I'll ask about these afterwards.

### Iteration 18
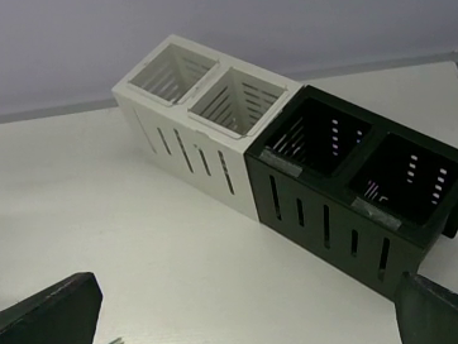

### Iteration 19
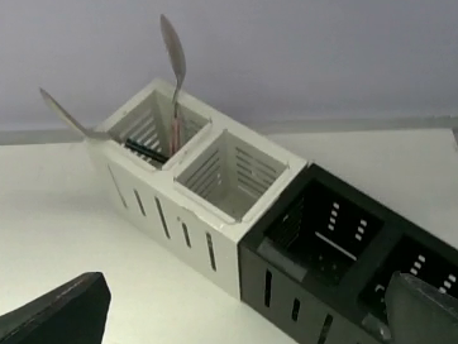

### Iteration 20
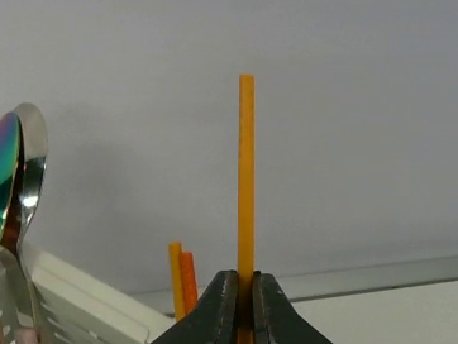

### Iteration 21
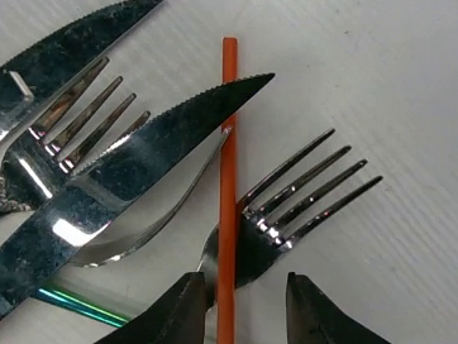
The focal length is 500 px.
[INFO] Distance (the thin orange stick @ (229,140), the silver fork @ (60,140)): 5.5 cm.
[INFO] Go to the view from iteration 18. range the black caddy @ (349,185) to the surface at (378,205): 3.5 cm.
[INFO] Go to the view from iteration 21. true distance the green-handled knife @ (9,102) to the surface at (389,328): 15.0 cm.
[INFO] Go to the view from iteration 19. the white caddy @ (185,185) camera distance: 47.2 cm.
